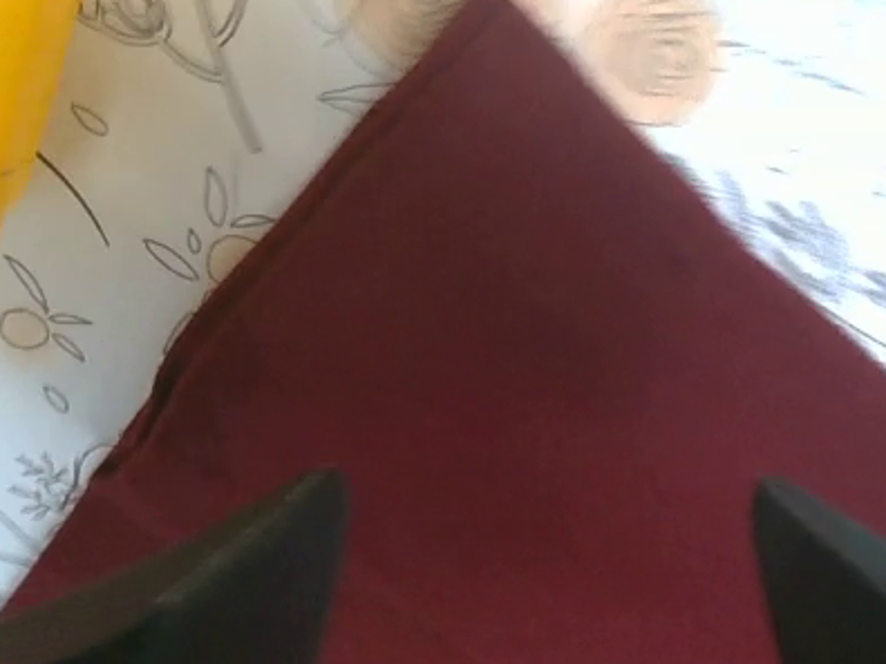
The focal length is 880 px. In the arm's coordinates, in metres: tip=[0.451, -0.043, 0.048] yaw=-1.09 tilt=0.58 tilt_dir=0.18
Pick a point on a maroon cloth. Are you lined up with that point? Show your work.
Maroon cloth: at (500, 316)
Spot straight below the gripper: (510, 419)
Gap right in the image ≈ -0.002 m
Gap up in the image ≈ 0.022 m
Image right, in the arm's axes = (cos(yaw), sin(yaw)) = (cos(-1.09), sin(-1.09)) = (0.462, -0.887)
Image up, in the arm's axes = (-sin(yaw), cos(yaw)) = (0.887, 0.462)
Move = gap right × image right + gap up × image up = -0.002 × (0.462, -0.887) + 0.022 × (0.887, 0.462) = (0.019, 0.012) m
New position = tip + move = (0.451, -0.043) + (0.019, 0.012) = (0.470, -0.031) m
Distance to move = √(0.019² + 0.012²) = 0.022 m
Lined up (within 0.02 m)? 0.022 ≥ 0.02, so no
